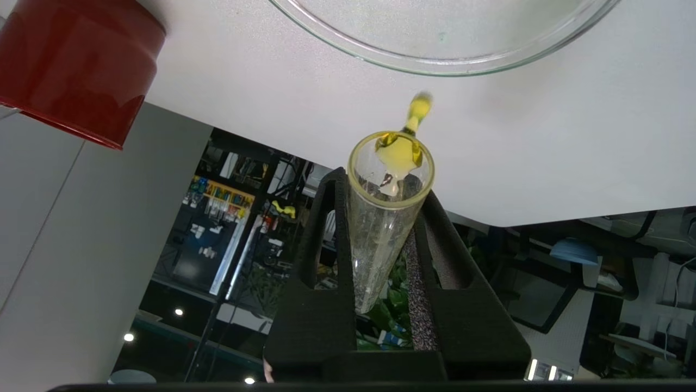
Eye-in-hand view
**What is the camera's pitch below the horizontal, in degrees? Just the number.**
9

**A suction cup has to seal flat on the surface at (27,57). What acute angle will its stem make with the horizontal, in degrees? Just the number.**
4

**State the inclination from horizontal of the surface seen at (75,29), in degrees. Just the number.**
85

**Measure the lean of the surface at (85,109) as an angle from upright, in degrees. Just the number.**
7

